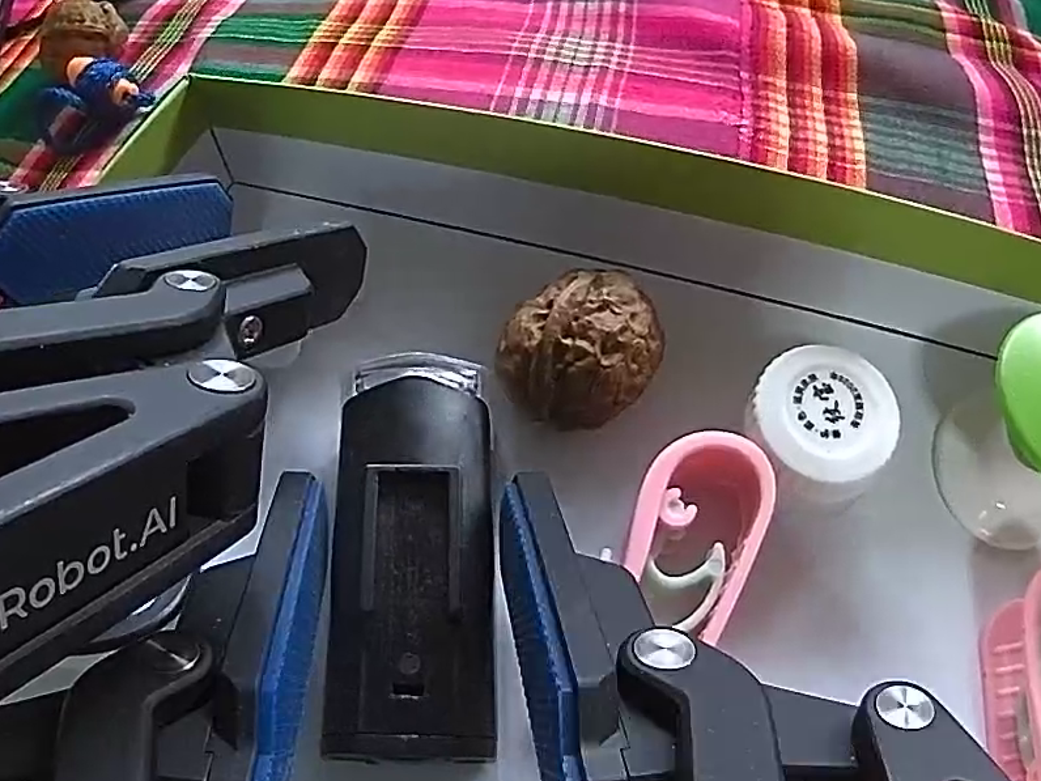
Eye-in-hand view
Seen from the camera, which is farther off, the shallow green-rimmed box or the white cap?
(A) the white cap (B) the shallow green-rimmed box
B
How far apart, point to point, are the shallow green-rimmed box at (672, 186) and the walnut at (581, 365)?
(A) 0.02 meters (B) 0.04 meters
B
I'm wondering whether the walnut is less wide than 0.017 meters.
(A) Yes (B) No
B
